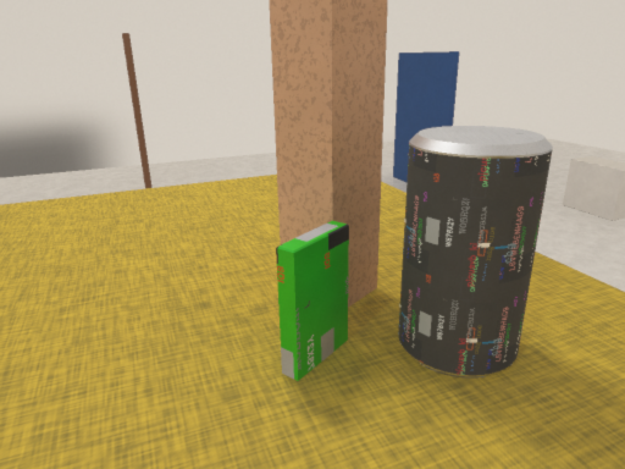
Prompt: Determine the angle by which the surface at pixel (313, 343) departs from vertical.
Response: Around 0°

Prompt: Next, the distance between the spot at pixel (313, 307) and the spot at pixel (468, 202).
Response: Around 9.2 cm

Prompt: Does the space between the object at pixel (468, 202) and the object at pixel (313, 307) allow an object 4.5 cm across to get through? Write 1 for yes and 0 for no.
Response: 0

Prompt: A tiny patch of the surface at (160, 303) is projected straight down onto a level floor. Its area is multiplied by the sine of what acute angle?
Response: Around 90°

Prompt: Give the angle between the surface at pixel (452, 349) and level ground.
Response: Around 90°

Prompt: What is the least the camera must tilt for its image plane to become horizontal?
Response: Around 69°

